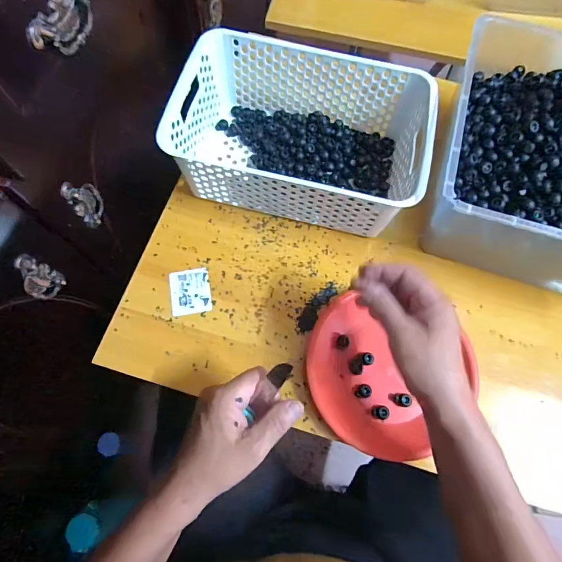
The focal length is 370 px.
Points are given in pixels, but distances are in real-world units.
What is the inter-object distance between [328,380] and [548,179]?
0.334 metres

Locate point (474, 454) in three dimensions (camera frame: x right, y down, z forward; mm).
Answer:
(154, 138, 295)

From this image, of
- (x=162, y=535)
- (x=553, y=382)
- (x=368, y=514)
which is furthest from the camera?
(x=368, y=514)

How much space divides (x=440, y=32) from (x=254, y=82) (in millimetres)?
432

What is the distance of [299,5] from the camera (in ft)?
2.339

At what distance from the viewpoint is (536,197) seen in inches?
16.33

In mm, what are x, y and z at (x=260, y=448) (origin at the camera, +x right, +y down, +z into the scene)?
(-18, 143, 315)

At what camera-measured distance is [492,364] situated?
0.463 meters

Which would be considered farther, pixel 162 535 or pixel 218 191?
pixel 218 191

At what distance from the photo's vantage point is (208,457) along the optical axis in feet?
1.027

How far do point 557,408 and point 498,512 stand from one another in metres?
0.218

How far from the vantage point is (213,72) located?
0.514 m

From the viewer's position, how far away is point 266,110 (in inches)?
22.31

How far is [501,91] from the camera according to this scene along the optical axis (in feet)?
1.553

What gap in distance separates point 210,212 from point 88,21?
24.0 centimetres

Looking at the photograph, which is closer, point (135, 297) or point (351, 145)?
point (135, 297)

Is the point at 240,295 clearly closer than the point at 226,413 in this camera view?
No

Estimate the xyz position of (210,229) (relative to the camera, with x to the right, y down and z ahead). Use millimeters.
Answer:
(-97, -70, 509)

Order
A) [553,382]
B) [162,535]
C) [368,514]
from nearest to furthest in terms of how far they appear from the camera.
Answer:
[162,535] < [553,382] < [368,514]

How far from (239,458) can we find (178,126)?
380mm

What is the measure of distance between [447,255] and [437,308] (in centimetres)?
19.6

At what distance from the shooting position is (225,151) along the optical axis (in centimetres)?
55.3

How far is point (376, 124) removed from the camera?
1.790ft
